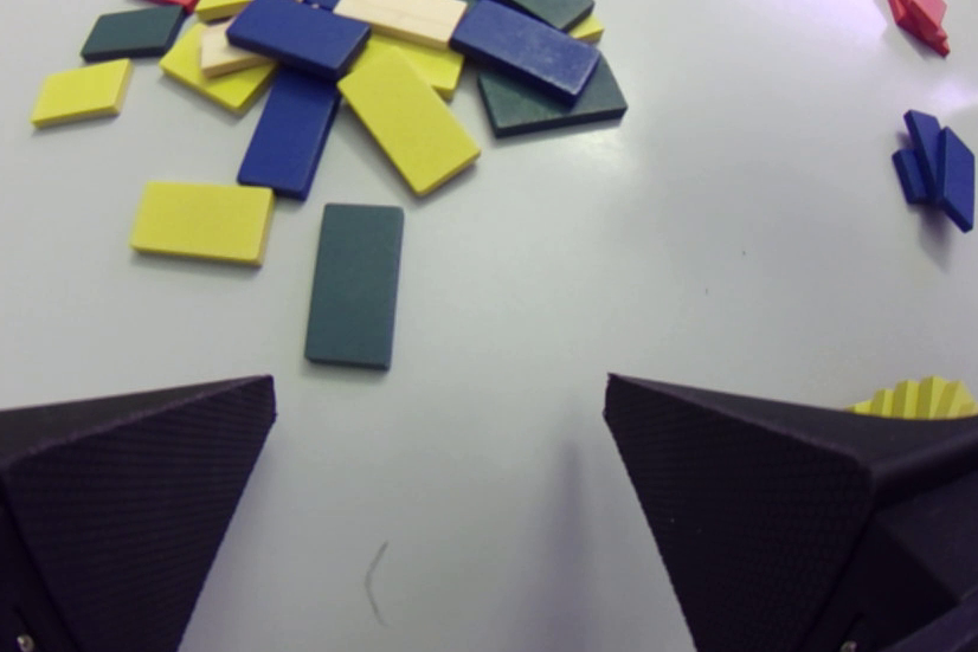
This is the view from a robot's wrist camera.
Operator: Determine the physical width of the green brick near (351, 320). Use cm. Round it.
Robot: roughly 2cm
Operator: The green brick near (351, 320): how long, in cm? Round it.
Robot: roughly 4cm
